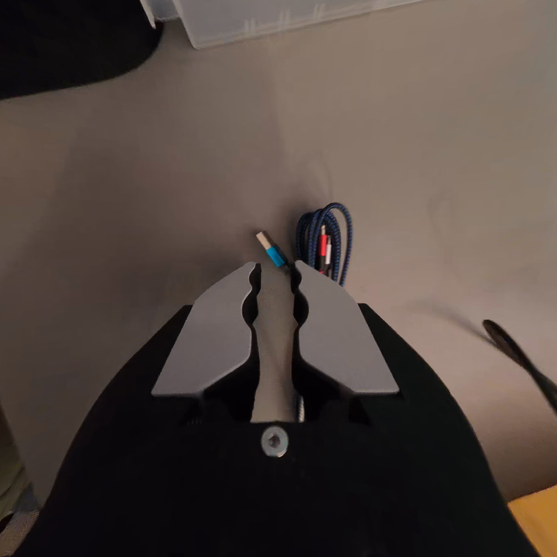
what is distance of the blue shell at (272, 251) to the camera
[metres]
0.166 m
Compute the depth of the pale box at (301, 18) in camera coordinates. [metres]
0.158 m
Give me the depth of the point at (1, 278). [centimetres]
16.0 cm
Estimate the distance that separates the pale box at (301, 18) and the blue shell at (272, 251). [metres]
0.159 m
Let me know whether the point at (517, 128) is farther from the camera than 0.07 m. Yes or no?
yes
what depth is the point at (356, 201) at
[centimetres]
17.5 cm
